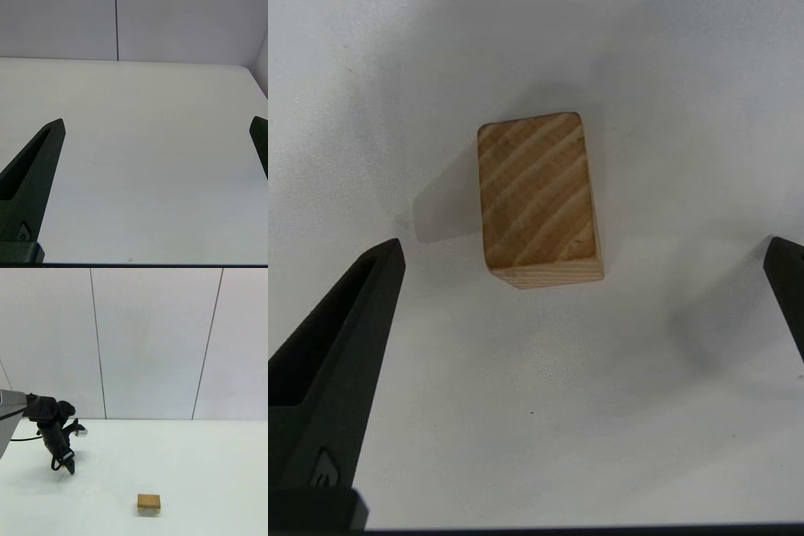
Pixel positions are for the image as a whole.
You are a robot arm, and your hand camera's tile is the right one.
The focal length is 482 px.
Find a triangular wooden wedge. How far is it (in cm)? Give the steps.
Position in the image: (538, 199)
Opposite edges: (481, 211), (593, 194)
Span in pixels = √((593 − 481)² + (211 − 194)²) = 113 px
Physical span ≈ 2.5 cm
Distance = focal length × physical span / span in pixels = 482 × 2.5 / 113 = 10.7 cm
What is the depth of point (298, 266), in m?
0.139
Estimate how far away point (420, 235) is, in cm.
13.1
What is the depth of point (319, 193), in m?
0.125
